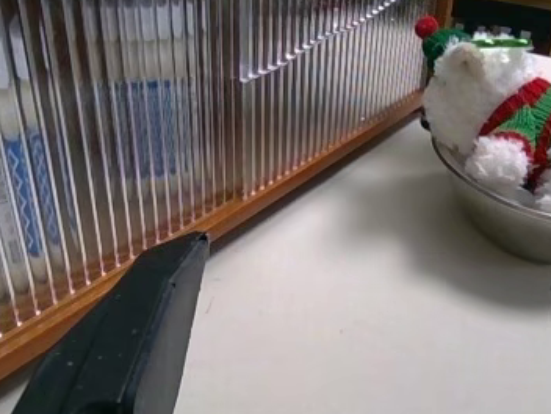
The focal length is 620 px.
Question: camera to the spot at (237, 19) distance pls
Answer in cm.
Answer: 29.3

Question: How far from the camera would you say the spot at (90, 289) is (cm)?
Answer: 27.5

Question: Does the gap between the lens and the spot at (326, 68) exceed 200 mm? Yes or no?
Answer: Yes.

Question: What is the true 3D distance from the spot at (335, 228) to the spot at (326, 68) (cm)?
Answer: 9.5

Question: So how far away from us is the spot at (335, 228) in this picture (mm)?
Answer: 358

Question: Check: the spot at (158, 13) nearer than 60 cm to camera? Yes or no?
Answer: Yes.

